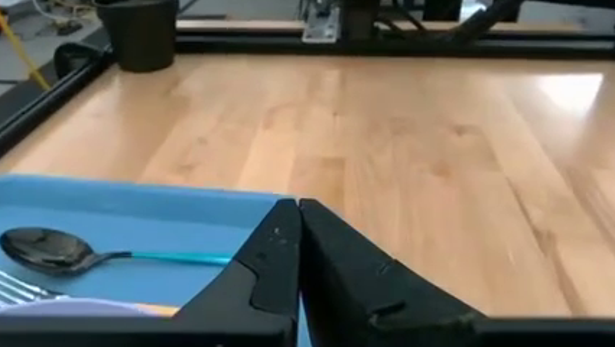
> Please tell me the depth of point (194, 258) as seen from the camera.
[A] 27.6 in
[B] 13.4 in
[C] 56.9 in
[B] 13.4 in
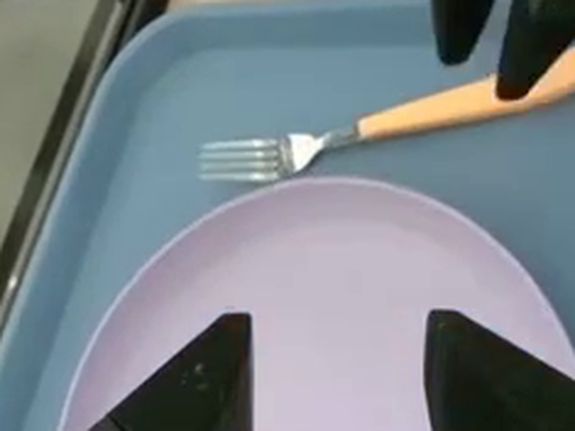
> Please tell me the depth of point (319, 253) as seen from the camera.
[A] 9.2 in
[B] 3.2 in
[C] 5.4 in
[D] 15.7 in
[D] 15.7 in
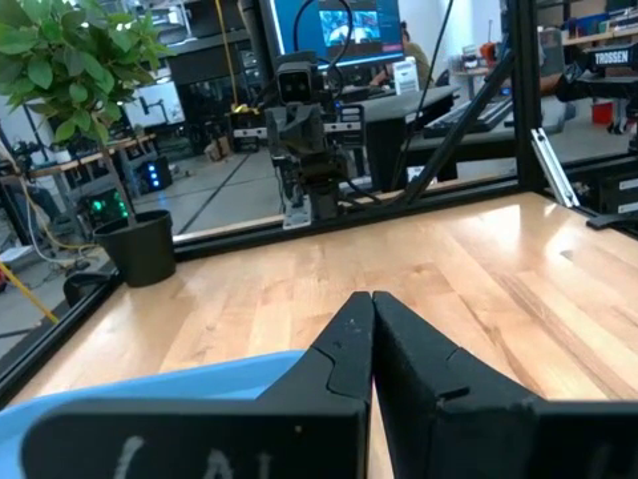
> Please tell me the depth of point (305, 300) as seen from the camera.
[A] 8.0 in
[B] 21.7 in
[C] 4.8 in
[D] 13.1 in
[B] 21.7 in
